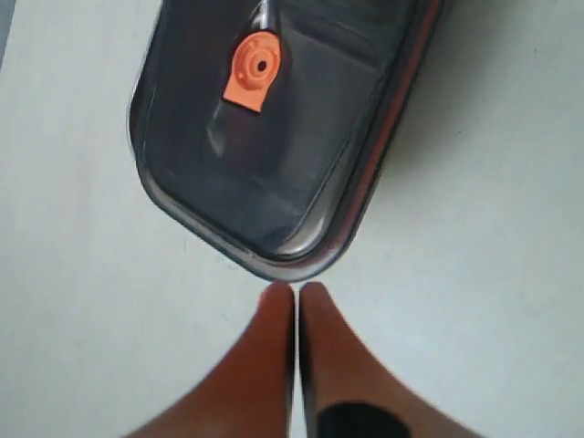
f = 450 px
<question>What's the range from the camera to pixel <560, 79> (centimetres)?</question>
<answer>Approximately 21.3 centimetres</answer>
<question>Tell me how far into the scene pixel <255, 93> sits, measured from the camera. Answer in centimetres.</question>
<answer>Approximately 21.8 centimetres</answer>
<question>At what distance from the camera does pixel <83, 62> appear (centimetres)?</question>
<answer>Approximately 41.6 centimetres</answer>
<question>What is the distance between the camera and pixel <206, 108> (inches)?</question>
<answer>Approximately 9.3 inches</answer>
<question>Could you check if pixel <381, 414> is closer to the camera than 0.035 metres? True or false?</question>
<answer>False</answer>
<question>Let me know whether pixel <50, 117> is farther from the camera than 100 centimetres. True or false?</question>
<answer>False</answer>
